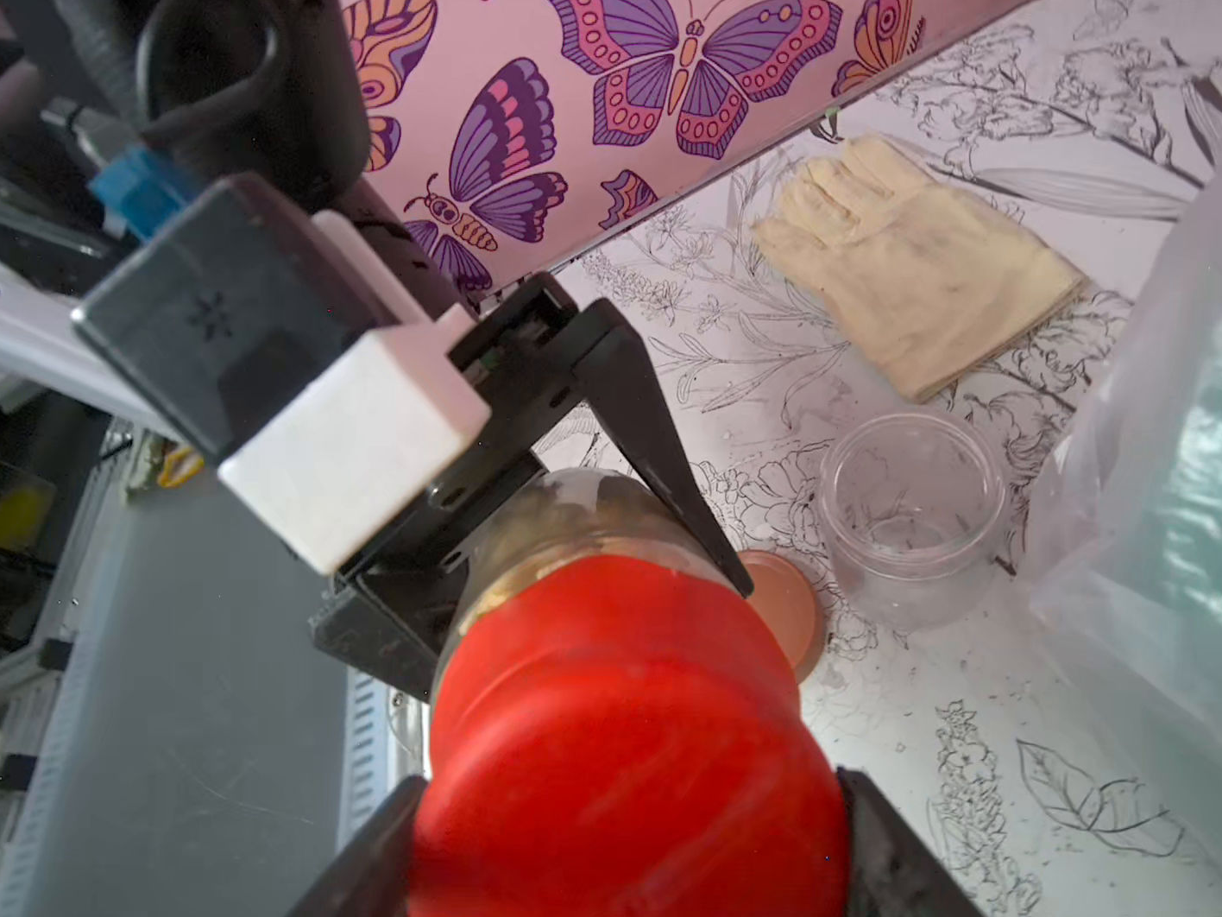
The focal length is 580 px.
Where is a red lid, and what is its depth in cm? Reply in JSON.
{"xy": [630, 869], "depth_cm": 7.7}
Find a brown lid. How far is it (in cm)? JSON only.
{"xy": [785, 599], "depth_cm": 35.5}
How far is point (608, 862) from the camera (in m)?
0.08
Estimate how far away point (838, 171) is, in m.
0.51
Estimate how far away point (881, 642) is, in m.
0.34
